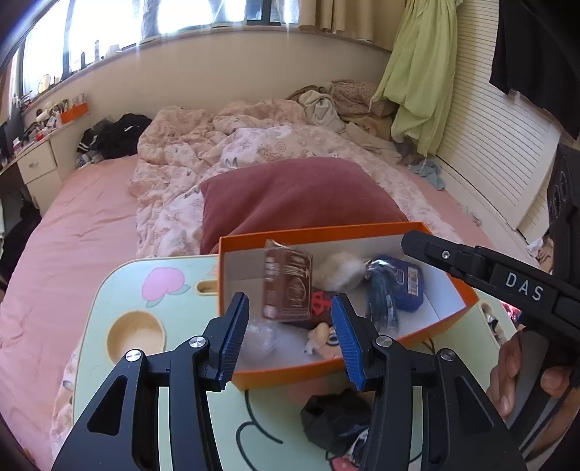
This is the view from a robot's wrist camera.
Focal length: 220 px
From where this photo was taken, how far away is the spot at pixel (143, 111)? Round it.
84 centimeters
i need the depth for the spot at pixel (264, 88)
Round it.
90 centimeters
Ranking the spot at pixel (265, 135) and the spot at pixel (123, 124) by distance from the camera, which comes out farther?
the spot at pixel (123, 124)
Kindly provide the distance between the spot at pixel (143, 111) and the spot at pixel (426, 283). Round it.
134 centimeters
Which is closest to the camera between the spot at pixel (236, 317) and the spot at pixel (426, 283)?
the spot at pixel (236, 317)
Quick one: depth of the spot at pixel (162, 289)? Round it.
22 centimeters
